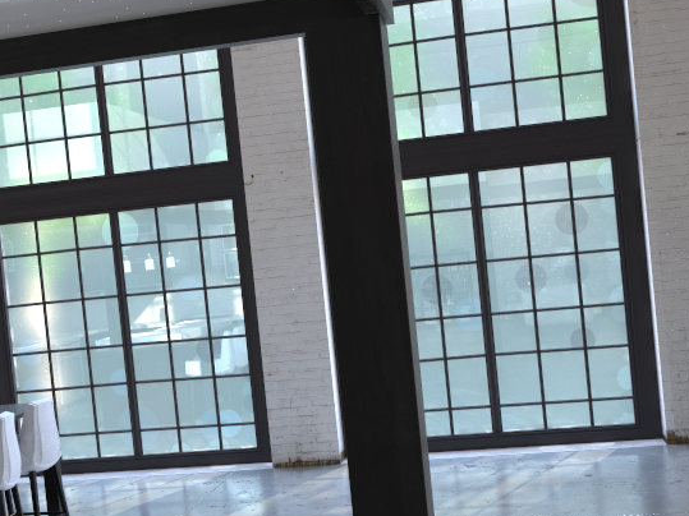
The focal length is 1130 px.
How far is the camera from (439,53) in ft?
29.9

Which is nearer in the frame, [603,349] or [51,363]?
[603,349]

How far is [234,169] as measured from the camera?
929 centimetres

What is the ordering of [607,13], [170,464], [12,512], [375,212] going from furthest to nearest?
[170,464] → [607,13] → [12,512] → [375,212]

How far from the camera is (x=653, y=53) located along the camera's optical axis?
8562 millimetres

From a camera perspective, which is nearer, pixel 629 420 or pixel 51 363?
pixel 629 420

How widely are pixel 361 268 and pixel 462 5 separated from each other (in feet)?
23.1

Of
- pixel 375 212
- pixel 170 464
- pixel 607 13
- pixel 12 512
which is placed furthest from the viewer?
pixel 170 464

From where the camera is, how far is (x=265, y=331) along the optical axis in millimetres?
9029

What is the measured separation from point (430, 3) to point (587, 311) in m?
2.72

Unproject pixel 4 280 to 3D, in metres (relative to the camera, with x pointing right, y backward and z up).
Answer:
(-2.95, -9.65, -0.19)

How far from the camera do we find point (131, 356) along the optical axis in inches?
374

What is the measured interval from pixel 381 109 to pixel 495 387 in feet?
22.7

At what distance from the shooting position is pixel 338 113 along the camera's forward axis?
2.38m

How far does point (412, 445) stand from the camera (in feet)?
7.79

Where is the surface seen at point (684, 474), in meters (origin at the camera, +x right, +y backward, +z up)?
(2.23, -7.58, -1.43)

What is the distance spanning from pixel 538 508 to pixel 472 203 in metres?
2.87

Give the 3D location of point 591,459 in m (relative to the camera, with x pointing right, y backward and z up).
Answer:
(1.78, -8.33, -1.46)

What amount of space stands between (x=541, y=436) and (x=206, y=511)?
112 inches

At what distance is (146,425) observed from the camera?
9520mm

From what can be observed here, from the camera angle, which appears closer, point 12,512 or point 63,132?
point 12,512

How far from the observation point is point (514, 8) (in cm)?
901

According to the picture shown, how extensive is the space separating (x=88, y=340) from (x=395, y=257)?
24.9ft
